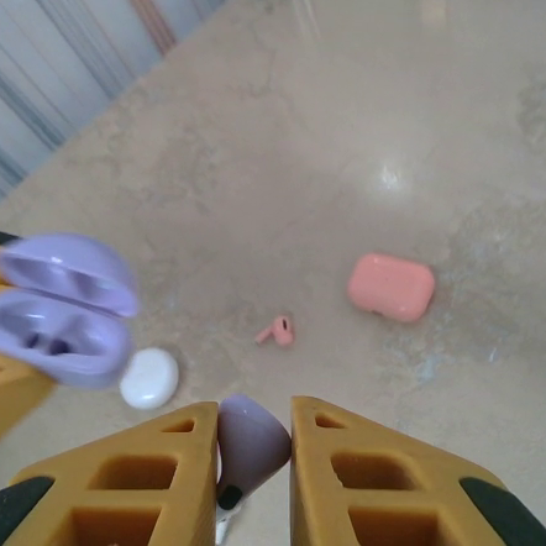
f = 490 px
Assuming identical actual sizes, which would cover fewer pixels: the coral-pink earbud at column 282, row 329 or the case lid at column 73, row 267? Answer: the coral-pink earbud
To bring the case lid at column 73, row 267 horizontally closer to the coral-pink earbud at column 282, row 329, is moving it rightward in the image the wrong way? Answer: no
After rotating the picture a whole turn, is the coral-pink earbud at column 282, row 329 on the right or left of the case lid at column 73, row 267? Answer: right
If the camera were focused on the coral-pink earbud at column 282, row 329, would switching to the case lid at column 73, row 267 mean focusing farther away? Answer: no
